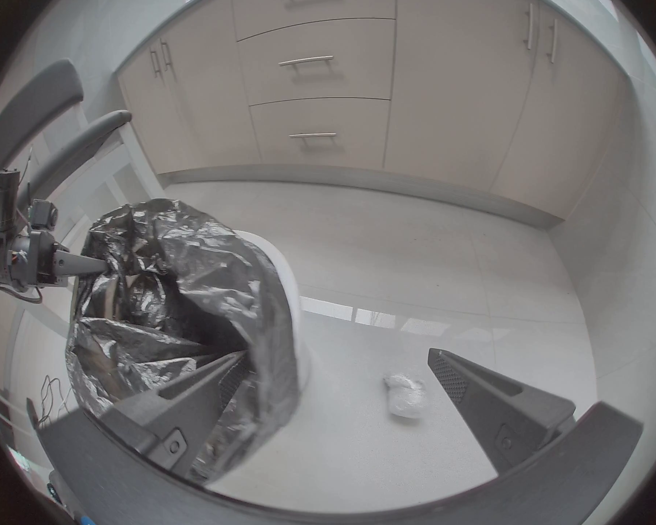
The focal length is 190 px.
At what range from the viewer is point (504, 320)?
34.6 cm

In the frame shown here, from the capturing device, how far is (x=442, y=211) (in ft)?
1.978

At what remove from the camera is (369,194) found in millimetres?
677

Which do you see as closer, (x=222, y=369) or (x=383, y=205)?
(x=222, y=369)

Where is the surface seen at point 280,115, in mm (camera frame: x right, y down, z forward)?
(-155, -468, 497)

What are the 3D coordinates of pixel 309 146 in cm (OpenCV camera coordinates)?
(-6.2, -38.5, 56.8)

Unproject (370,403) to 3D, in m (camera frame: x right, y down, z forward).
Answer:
(0.074, 0.252, 0.287)

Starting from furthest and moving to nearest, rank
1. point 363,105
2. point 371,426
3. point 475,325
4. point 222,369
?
point 363,105, point 475,325, point 371,426, point 222,369

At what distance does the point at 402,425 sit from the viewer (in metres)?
0.255

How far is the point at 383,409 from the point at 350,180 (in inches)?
27.96

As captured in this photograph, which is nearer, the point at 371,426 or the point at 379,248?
the point at 371,426

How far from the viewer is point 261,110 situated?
0.493 metres

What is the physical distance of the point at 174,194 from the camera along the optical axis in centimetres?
83.9

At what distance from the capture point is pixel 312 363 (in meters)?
0.342

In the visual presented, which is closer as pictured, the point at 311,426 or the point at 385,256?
the point at 311,426

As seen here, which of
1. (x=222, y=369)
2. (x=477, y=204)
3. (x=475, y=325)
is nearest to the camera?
(x=222, y=369)

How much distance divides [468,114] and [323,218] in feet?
1.753

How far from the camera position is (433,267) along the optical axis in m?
0.460

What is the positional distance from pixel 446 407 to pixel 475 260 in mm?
405

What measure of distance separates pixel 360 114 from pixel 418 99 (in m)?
0.168

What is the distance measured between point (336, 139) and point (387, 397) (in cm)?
67.9

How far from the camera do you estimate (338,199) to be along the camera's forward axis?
666 millimetres

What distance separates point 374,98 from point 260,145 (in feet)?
1.380
